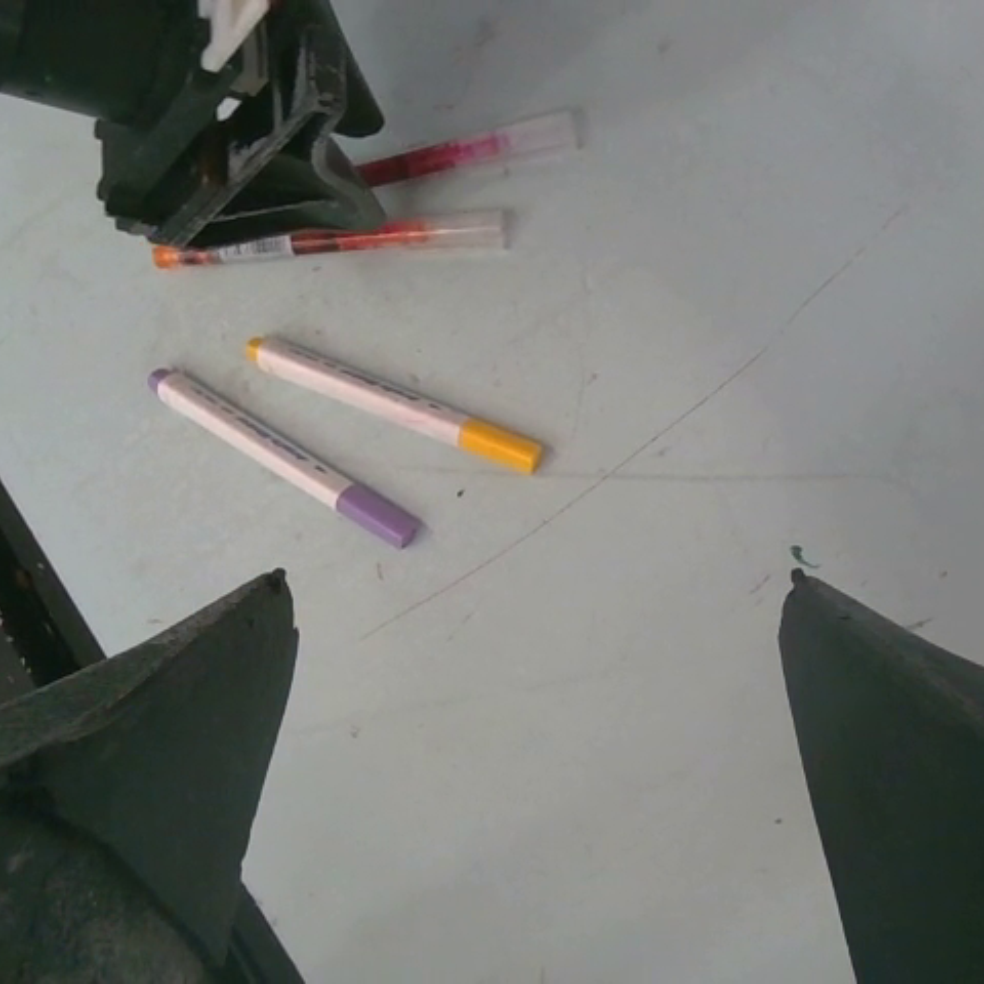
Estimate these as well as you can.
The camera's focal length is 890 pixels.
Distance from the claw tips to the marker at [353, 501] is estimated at 20.2 cm.
